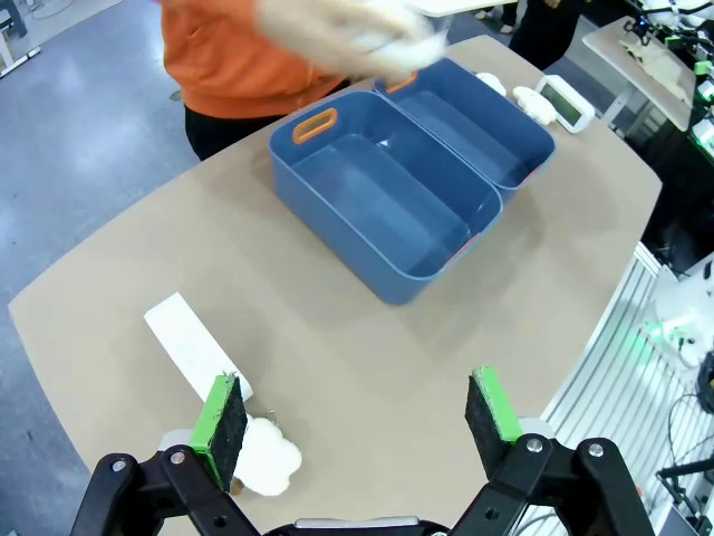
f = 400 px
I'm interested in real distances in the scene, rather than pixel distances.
dist the point at (x=550, y=461) to the point at (x=180, y=165) ... 168.9 cm.
the point at (x=219, y=312) vs the point at (x=550, y=461) nearer ... The point at (x=550, y=461).
the point at (x=558, y=96) distance from viewpoint ... 74.4 cm.
depth at the point at (x=347, y=452) ... 42.9 cm.
camera depth of the point at (x=151, y=184) ... 144.8 cm.
distance the point at (x=151, y=184) to the point at (x=219, y=312) ... 123.9 cm.
